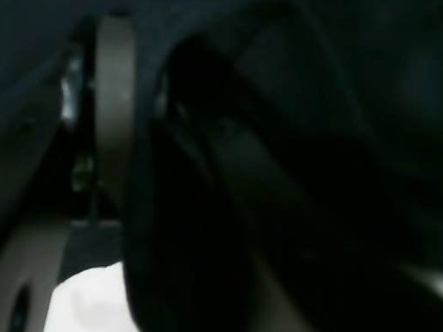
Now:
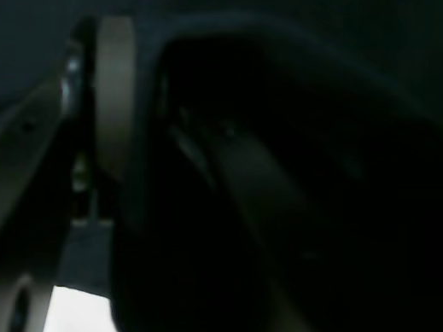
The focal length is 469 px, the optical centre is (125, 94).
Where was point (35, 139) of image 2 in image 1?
on the gripper
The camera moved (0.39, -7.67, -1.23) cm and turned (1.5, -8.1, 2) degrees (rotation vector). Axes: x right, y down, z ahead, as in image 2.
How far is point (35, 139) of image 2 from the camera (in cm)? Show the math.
Match in image 1: it moves with the camera, so can't triangulate
Depth by eye ≈ 8.2 cm
